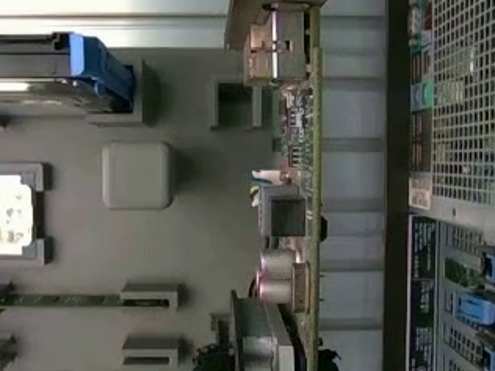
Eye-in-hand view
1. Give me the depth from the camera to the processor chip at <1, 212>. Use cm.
Approximately 37.8 centimeters
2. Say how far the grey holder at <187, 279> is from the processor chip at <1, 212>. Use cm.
Approximately 12.5 centimeters
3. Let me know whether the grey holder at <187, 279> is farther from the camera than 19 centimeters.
Yes
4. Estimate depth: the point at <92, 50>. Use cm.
Approximately 24.2 centimeters
